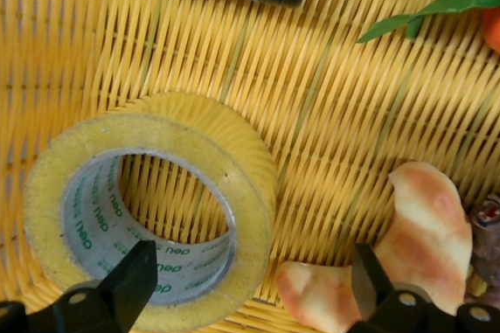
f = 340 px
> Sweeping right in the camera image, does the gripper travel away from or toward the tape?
Away from
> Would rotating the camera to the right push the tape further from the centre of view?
Yes
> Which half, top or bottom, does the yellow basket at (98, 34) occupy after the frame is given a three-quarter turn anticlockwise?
Top
